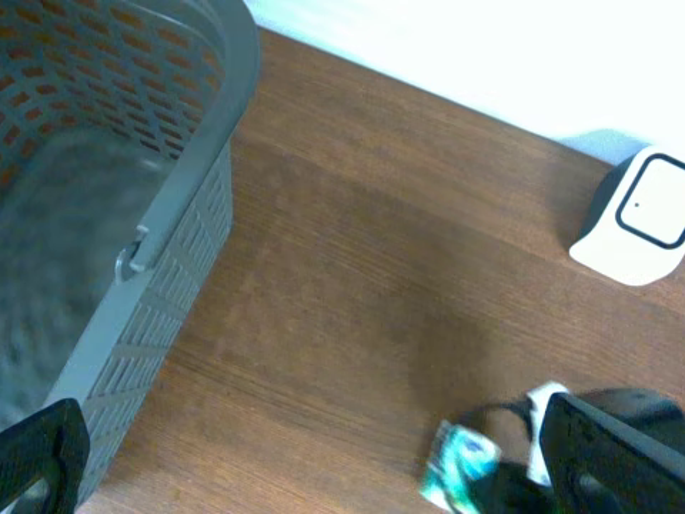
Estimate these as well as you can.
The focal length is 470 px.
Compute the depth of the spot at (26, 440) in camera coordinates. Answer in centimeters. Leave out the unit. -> 7.6
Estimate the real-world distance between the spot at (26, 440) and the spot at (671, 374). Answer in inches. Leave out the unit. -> 24.4
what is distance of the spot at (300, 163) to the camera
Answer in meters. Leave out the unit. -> 0.553
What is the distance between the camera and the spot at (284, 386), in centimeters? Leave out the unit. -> 48.4
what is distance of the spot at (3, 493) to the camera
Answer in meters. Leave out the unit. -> 0.070
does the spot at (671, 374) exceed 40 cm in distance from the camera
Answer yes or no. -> yes
